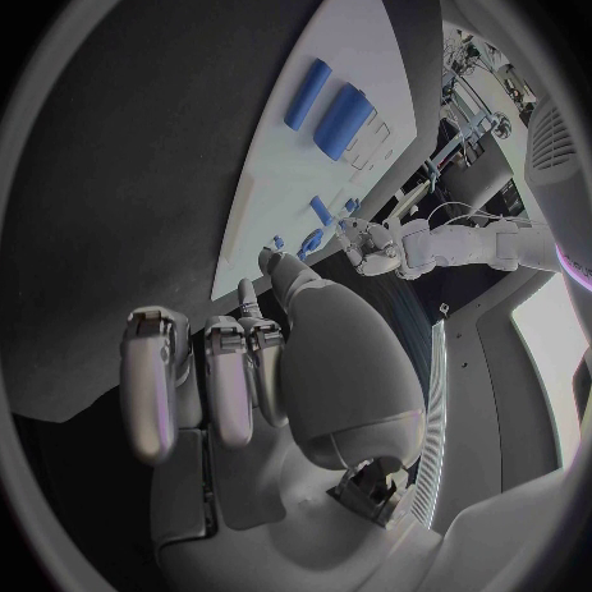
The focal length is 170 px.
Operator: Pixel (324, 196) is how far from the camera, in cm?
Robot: Around 26.7 cm
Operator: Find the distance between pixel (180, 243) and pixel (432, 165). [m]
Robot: Around 1.635 m
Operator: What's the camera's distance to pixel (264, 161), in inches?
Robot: Around 5.4 in
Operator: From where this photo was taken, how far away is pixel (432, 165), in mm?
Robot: Around 953 mm
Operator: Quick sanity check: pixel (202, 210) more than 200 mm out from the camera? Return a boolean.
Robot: False
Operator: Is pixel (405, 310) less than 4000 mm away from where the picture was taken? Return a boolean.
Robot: True
